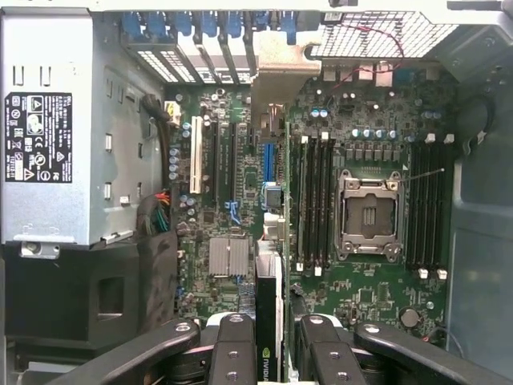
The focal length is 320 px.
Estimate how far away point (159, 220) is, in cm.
33.5
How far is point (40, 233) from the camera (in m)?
0.226
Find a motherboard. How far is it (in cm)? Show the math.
Position in the image: (361, 156)
Edge pixels: (172, 199), (450, 202)
Apparent size = √((450 - 172)² + (202 - 199)²) = 278 px
Actual size ≈ 31.2 cm
Depth = focal length × actual size / apparent size = 320 × 31.2 / 278 = 35.9 cm
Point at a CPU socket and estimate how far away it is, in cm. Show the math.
Position in the image: (367, 206)
Edge pixels: (368, 253), (371, 179)
Apparent size = √((371 - 368)² + (253 - 179)²) = 74 px
Actual size ≈ 8.4 cm
Depth = focal length × actual size / apparent size = 320 × 8.4 / 74 = 36.3 cm
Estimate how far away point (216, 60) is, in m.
0.292
